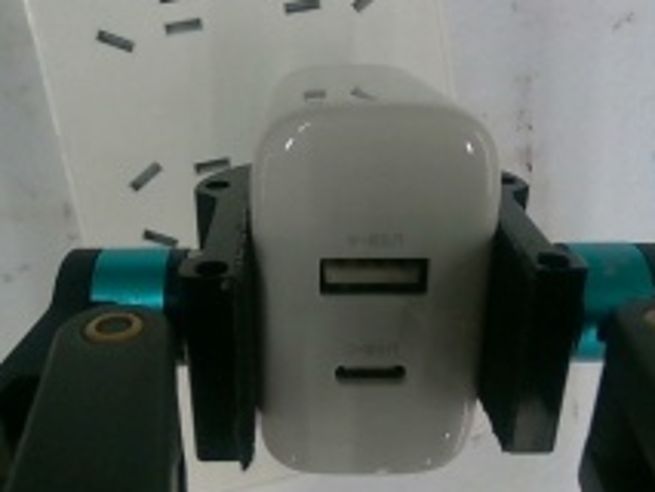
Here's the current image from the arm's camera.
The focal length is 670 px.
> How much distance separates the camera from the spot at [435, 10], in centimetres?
14.7 cm.
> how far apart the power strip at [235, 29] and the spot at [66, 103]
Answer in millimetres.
38 mm.
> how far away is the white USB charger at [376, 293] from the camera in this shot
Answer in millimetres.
96 mm.
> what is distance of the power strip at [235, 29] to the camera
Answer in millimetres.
140 mm.
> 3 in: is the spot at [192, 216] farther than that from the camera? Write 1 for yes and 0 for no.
1
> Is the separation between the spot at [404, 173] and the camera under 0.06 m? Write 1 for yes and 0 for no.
0
